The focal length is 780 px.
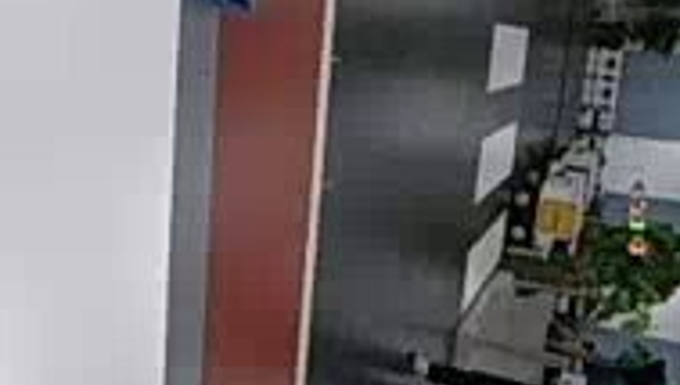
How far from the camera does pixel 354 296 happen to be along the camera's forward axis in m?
4.02

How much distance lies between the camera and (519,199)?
30.428ft

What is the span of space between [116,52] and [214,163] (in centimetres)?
188.8

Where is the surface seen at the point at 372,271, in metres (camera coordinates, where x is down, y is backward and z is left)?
(0.413, -4.235, -0.147)

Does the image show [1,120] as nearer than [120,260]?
Yes

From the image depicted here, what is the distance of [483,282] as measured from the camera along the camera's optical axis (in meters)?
7.99

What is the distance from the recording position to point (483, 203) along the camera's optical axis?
24.146 ft

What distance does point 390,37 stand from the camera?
3947mm

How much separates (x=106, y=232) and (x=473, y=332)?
6938 mm

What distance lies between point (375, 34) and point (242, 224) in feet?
4.74

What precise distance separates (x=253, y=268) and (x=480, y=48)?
154.94 inches

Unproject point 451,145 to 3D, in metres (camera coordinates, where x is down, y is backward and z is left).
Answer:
(-0.332, -5.683, -0.740)

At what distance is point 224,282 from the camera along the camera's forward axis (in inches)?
100.33

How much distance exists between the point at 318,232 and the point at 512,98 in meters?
5.24

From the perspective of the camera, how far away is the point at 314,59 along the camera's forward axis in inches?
118.82

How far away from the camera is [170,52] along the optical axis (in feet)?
1.76

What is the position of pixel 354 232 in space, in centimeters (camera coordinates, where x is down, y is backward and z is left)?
(18.8, -385.8, -5.0)

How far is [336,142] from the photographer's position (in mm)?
3403

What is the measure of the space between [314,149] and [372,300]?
1.41 meters
